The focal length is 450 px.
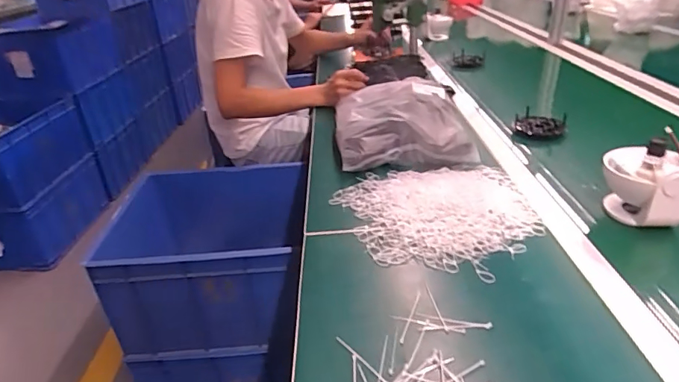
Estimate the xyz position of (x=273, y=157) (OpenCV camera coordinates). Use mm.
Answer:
(-203, -102, 1380)

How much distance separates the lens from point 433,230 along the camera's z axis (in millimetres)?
632

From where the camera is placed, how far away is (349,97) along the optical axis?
3.313 feet

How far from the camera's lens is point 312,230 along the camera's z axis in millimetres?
672

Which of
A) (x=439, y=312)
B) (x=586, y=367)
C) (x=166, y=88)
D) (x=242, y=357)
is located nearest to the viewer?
(x=586, y=367)

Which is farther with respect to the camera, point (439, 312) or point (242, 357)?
point (242, 357)

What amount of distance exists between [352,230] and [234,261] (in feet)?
1.15

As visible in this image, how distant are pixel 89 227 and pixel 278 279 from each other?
1.41m

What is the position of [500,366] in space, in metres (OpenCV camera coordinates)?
(0.157, 0.172, 0.439)

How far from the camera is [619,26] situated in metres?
1.75

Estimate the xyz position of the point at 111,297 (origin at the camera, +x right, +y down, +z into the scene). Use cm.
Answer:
(-47.7, 22.2, 94.1)

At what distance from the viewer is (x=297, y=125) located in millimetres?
1347

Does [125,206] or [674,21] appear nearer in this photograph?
[125,206]

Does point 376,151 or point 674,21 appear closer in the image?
point 376,151

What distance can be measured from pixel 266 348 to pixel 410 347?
2.172 feet

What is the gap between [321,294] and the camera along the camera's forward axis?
0.55 metres

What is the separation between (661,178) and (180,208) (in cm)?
111.1

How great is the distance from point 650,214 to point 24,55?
2132mm

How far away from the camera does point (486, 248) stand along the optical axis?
59.7 cm

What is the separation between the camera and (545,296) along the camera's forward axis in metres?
0.52

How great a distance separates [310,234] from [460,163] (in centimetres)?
31.7

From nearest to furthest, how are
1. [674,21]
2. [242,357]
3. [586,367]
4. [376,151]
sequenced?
[586,367], [376,151], [242,357], [674,21]

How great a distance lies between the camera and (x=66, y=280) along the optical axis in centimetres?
182.1
